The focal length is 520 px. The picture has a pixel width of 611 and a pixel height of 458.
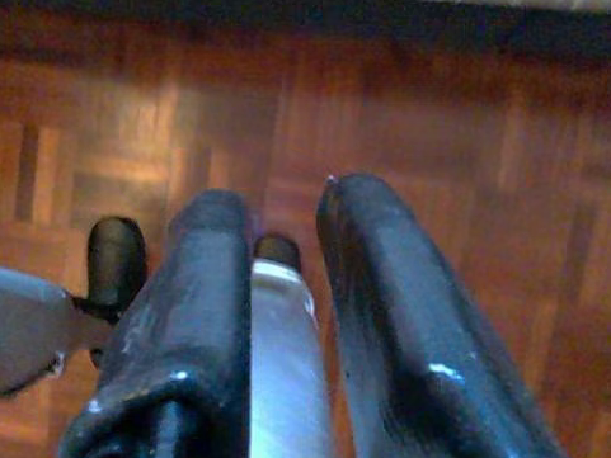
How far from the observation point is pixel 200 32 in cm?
64.5

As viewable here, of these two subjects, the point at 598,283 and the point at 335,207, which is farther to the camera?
the point at 598,283

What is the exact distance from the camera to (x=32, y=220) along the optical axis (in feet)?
2.212

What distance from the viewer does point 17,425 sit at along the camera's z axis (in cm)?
69.7

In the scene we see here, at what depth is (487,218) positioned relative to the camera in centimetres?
66.2

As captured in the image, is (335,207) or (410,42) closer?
(335,207)

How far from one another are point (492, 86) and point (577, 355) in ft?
1.198

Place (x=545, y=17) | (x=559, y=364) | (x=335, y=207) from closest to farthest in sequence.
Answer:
(x=335, y=207) < (x=545, y=17) < (x=559, y=364)

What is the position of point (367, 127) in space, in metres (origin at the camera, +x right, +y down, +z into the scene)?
(0.077, -0.129, 0.652)

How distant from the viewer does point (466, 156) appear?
2.141 ft

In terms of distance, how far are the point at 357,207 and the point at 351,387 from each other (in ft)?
0.092

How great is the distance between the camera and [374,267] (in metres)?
0.068

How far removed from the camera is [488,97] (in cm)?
64.5

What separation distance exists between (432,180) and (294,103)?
7.94 inches

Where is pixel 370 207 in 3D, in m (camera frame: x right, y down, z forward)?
(0.010, -0.003, 0.081)

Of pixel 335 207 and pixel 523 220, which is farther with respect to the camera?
pixel 523 220

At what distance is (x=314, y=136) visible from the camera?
0.655 m

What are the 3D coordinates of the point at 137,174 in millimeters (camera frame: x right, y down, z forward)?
(-223, -73, 667)

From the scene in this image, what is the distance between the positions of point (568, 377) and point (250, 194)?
0.481m

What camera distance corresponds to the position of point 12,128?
2.180ft

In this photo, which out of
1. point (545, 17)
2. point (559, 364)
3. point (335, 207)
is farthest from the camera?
point (559, 364)

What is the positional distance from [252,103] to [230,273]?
0.615 m

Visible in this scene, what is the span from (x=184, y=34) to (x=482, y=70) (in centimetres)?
37.4
